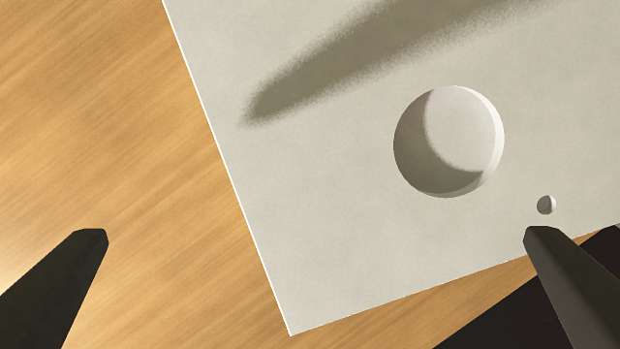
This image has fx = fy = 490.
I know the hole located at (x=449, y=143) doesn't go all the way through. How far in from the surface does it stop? 0.2 inches
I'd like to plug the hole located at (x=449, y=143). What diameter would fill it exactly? 1.1 inches
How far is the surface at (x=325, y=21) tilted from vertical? 90°
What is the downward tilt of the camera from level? 78°
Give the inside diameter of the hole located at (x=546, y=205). 0.2 inches
